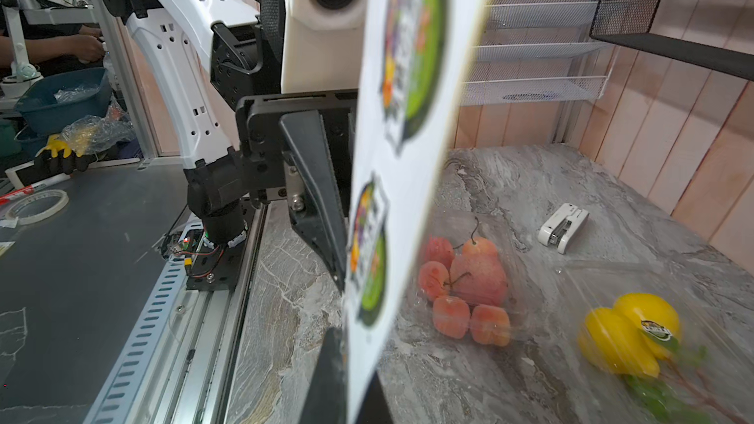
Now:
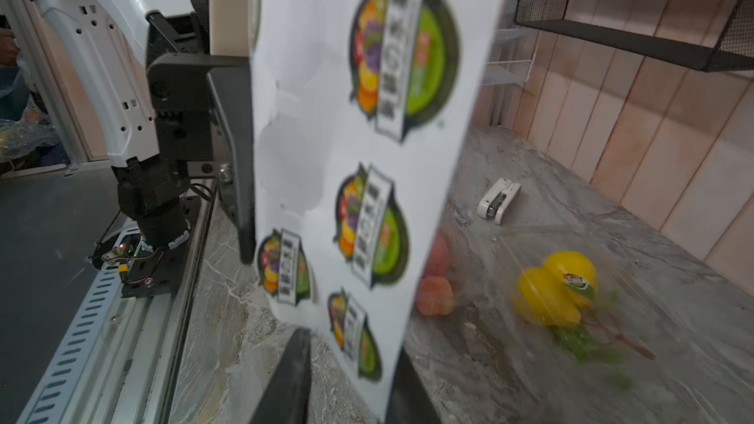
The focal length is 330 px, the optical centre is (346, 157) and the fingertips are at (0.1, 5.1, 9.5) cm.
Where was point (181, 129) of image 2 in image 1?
[263, 163]
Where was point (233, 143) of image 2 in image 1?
[318, 190]
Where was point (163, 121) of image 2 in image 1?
[250, 157]
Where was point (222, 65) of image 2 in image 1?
[298, 110]
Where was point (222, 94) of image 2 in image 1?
[298, 139]
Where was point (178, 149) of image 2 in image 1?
[260, 179]
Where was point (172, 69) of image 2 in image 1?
[264, 118]
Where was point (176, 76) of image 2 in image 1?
[267, 124]
